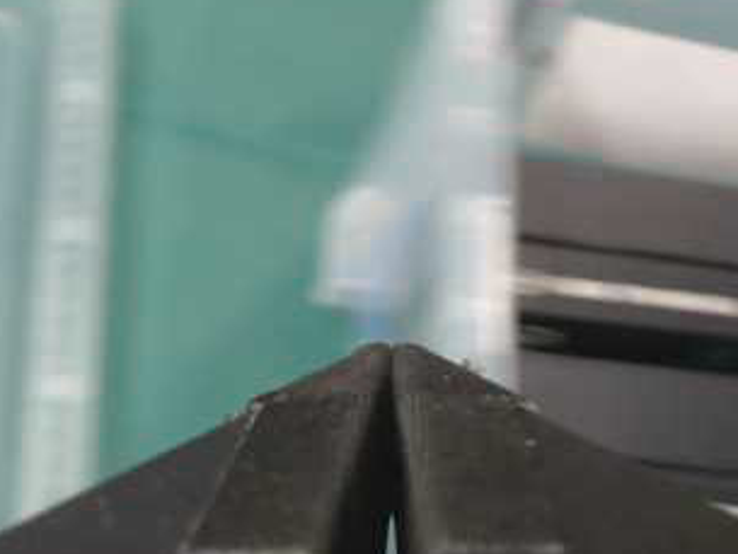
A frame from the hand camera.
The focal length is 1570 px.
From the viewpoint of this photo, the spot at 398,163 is 51 cm away.
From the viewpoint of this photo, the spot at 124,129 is 57 cm away.
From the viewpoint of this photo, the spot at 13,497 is 49 cm away.
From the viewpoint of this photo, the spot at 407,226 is 48 cm away.
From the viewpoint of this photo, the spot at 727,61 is 49 cm away.
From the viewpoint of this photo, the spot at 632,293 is 45 cm away.
